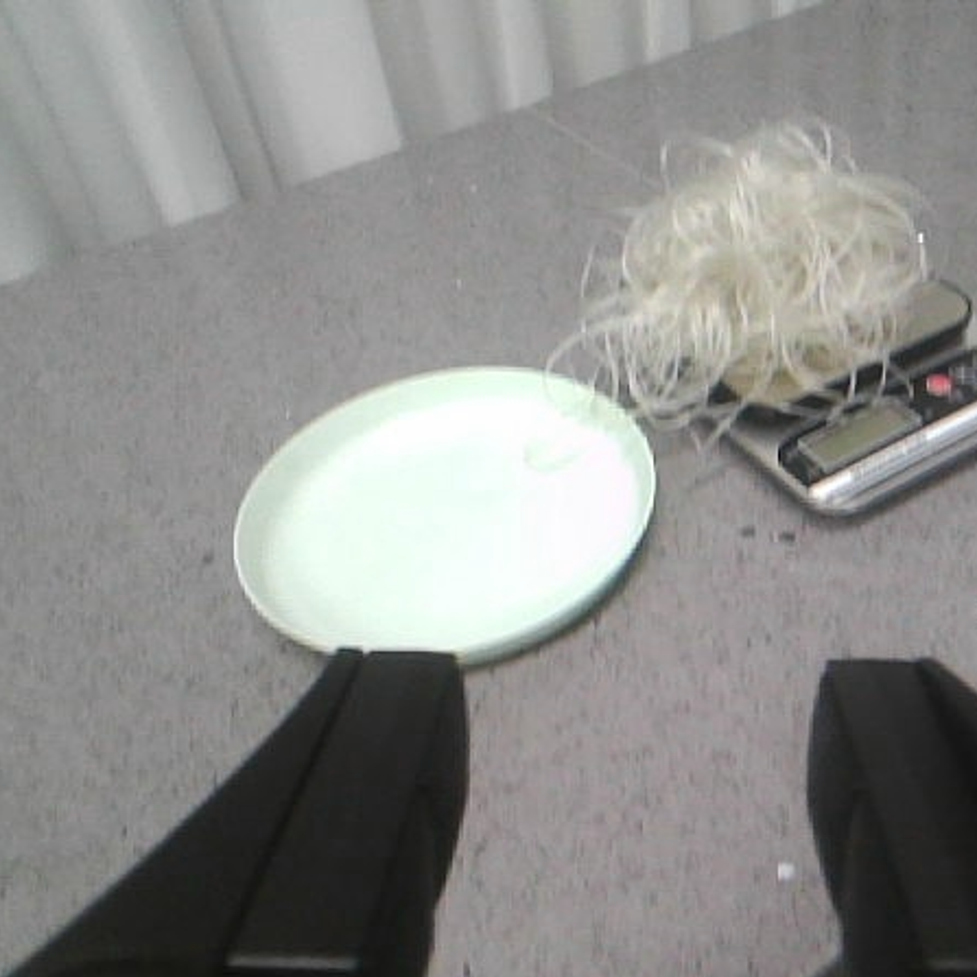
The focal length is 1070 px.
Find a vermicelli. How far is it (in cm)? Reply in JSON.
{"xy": [763, 265], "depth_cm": 46.0}
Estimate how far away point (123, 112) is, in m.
0.689
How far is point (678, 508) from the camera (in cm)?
47.7
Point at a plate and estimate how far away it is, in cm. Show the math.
Position in the image: (446, 512)
Edge pixels: (237, 515), (652, 515)
Span in pixels = 652 − 237 = 415 px
Real span ≈ 18.1 cm
Depth = focal length × real span ÷ span in pixels = 1070 × 18.1 ÷ 415 = 46.7 cm
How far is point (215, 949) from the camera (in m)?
0.072
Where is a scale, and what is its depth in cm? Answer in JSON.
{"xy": [908, 416], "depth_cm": 48.0}
